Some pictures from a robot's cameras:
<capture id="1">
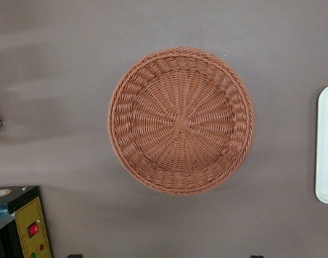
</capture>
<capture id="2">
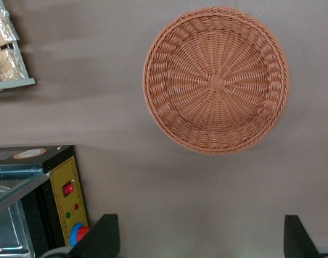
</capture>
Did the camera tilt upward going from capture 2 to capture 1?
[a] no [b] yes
[b]

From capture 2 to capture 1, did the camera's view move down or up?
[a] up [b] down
[a]

